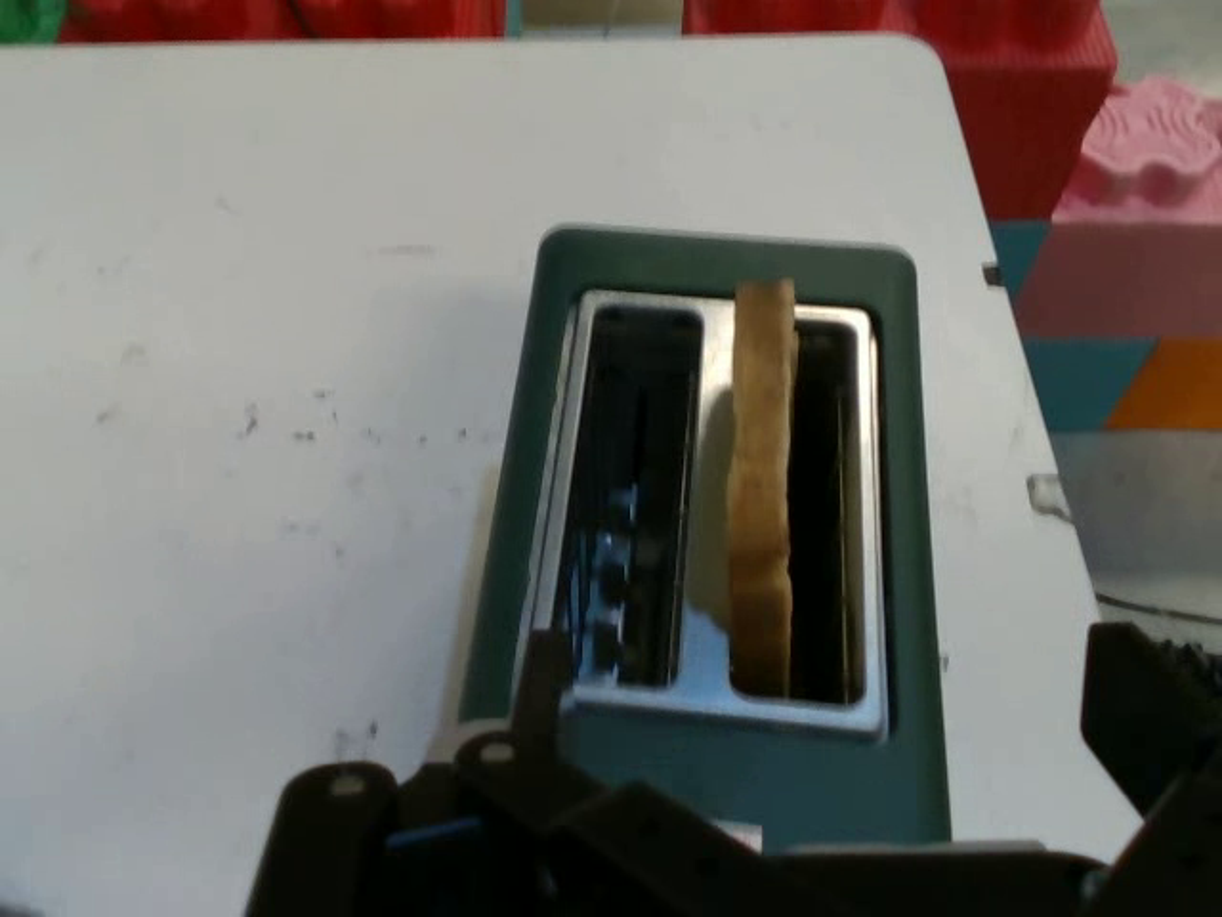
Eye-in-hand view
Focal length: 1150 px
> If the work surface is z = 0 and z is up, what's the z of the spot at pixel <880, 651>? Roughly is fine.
~159 millimetres.
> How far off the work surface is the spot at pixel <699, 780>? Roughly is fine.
~161 millimetres.
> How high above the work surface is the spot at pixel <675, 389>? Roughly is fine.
~121 millimetres.
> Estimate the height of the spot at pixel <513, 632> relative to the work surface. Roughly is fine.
~159 millimetres.
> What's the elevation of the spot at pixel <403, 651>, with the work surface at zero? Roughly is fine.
~0 millimetres.
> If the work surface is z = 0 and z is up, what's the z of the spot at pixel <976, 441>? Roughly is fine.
~0 millimetres.
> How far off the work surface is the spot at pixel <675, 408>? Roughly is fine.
~111 millimetres.
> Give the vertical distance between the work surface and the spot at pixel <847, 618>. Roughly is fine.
~147 millimetres.
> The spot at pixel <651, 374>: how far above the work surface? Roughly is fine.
~127 millimetres.
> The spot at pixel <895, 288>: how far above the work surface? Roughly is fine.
~160 millimetres.
